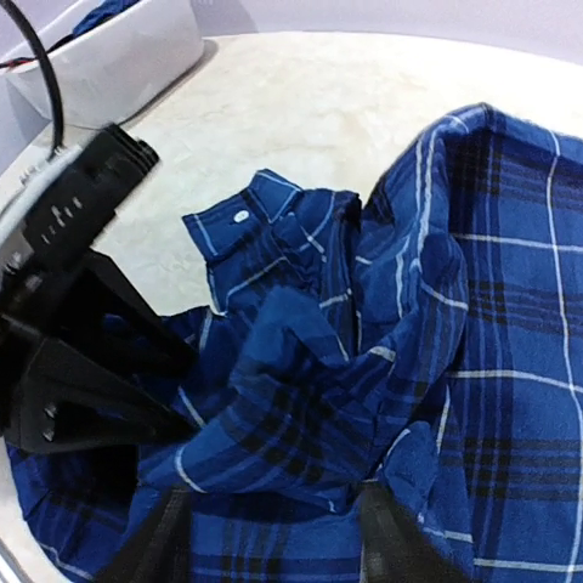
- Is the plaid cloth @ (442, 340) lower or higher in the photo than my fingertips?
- higher
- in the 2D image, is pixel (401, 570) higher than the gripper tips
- no
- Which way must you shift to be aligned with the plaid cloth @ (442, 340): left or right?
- right
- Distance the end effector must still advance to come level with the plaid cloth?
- 97 mm
